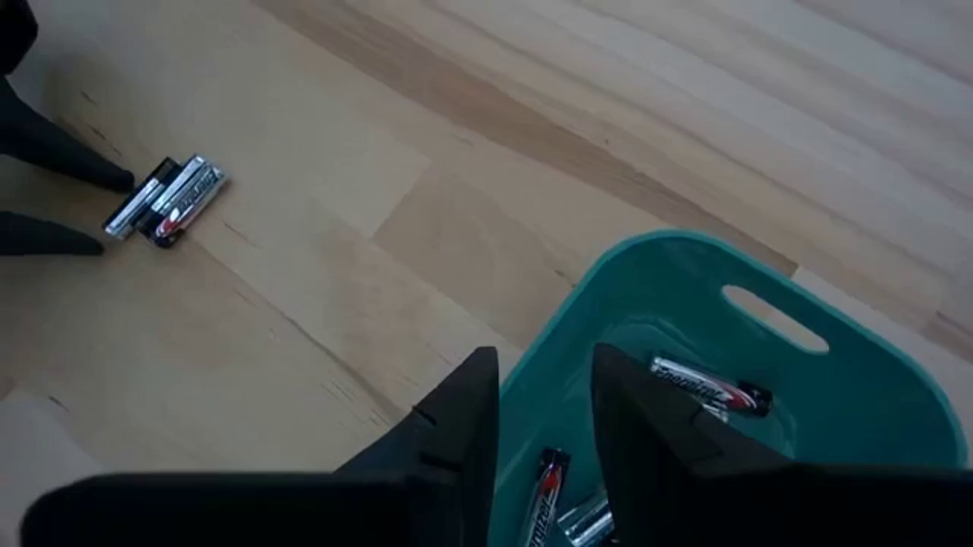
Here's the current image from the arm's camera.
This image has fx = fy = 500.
(1) Which half of the frame is the better place to drop a tool that must not touch the battery seen at (119, 225), left or right?
Solution: Right.
(2) Would panning the wrist camera slightly right bring the battery seen at (119, 225) nearer the image centre?
Solution: No.
